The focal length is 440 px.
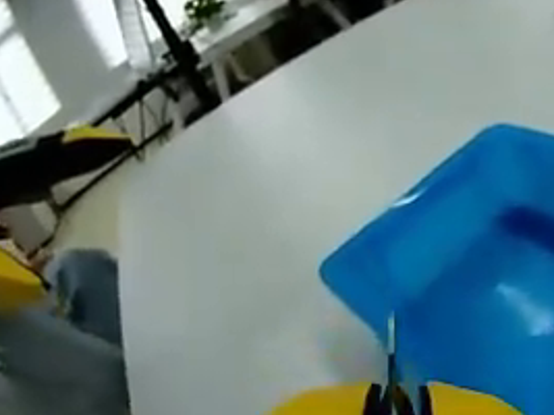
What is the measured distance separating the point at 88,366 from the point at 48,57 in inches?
168.99

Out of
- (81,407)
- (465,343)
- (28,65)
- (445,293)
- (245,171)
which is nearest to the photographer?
(465,343)

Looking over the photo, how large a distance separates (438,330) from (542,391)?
0.198 feet

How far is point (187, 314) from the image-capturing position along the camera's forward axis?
31.7cm

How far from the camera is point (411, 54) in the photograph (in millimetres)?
507

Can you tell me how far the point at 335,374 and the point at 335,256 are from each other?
64 mm

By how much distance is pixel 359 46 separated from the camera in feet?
2.128

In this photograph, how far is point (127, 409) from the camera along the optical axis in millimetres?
293

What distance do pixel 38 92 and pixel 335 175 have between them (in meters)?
4.344

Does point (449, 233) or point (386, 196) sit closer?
point (449, 233)

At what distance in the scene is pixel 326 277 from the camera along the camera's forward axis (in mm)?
184

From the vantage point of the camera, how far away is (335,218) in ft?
1.029

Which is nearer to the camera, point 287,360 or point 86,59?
point 287,360

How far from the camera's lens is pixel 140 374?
0.290m

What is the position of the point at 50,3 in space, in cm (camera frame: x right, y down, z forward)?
(-233.0, -183.4, 353.1)

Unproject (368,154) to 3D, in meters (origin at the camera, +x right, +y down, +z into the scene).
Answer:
(0.077, -0.045, 0.363)

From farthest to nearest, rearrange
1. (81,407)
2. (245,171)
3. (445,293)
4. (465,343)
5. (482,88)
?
1. (245,171)
2. (482,88)
3. (81,407)
4. (445,293)
5. (465,343)

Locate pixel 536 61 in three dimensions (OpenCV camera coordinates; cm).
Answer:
(23.8, -13.8, 34.1)

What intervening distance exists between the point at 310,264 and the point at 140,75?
0.718m

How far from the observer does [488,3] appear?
54.6 cm

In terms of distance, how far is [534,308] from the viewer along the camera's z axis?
167 mm

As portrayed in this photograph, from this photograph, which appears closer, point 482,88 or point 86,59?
point 482,88

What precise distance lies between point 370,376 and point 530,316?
7.9 cm
